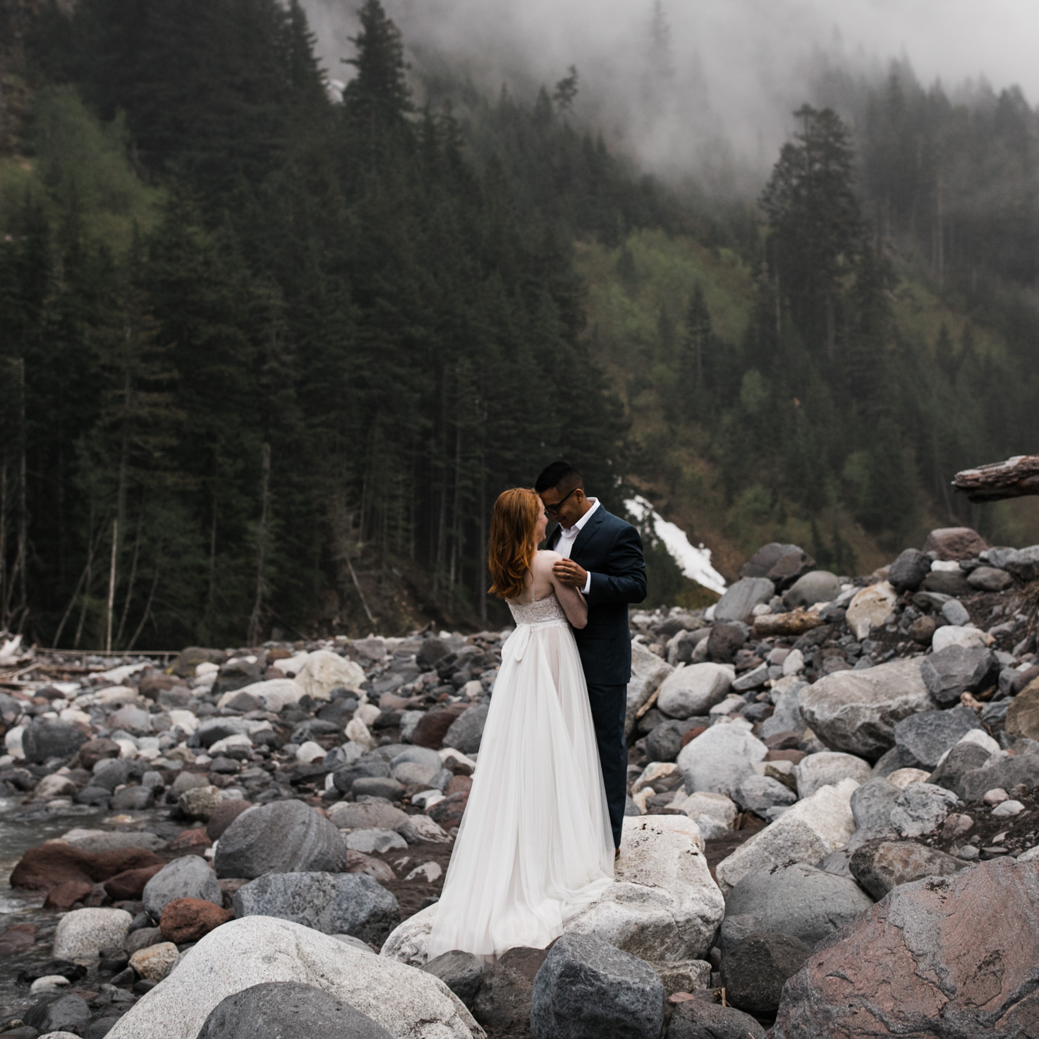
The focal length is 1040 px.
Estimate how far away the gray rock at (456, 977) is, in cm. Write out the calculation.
Edge pixels: (427, 962), (473, 1000)
Real size ≈ 27.3 cm
Apparent size = √((473 - 427)² + (1000 - 962)²) = 60 px
Depth = focal length · real size / apparent size = 1040 · 27.3 / 60 = 473.2 cm
